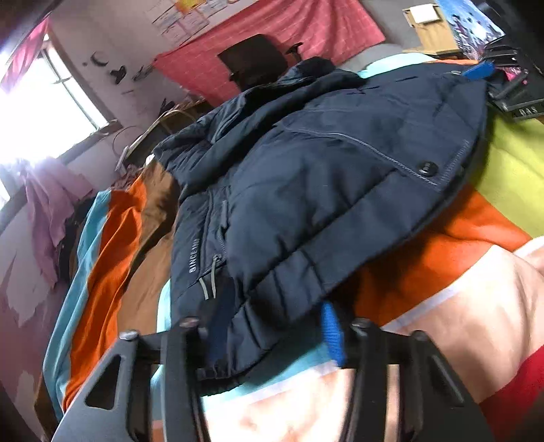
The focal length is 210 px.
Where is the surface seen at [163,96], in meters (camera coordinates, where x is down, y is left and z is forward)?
(-1.240, 1.035, 1.453)

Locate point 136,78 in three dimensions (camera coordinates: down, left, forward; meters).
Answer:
(-1.339, 1.220, 1.175)

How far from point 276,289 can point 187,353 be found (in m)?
0.063

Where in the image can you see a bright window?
[44, 112]

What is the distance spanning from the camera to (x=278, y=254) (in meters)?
0.121

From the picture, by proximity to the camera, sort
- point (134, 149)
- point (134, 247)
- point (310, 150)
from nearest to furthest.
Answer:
1. point (310, 150)
2. point (134, 247)
3. point (134, 149)

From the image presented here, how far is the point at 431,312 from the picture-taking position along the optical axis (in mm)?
81

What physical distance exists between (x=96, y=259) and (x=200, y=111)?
4.404 feet

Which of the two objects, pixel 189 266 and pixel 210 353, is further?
pixel 189 266

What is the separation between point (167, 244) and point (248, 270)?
263 millimetres

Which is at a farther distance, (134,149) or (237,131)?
(134,149)

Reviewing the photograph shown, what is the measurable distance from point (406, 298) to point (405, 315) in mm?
12

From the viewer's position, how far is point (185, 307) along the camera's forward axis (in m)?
0.155

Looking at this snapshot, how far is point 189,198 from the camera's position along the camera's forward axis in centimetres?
35.2

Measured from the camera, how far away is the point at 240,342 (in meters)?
0.112

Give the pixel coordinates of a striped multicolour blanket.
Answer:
(459,306)

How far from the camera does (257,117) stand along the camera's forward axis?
0.316 metres

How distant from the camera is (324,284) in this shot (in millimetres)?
100

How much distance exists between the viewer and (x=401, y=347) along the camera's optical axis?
0.062 m

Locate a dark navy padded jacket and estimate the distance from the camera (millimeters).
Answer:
(323,190), 125 millimeters
